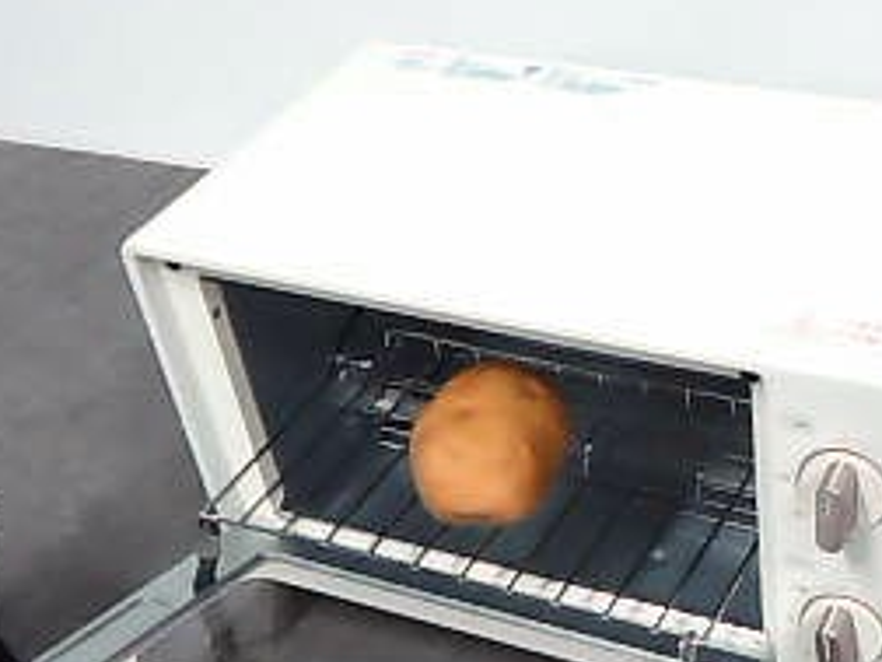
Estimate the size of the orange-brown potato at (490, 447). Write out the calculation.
Physical size ~ 7.1 cm
Endpoints: (490, 362), (490, 523)
Size in the image = 523 - 362 = 161 px
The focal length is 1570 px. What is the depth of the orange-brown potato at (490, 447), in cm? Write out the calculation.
Distance from the camera = focal length * physical size / size in the image = 1570 * 7.1 / 161 = 69.2 cm
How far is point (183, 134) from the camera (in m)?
1.134
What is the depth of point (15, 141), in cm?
119.4
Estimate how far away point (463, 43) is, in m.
1.002
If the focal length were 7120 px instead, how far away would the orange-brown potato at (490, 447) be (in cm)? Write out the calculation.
Distance from the camera = focal length * physical size / size in the image = 7120 * 7.1 / 161 = 314.0 cm
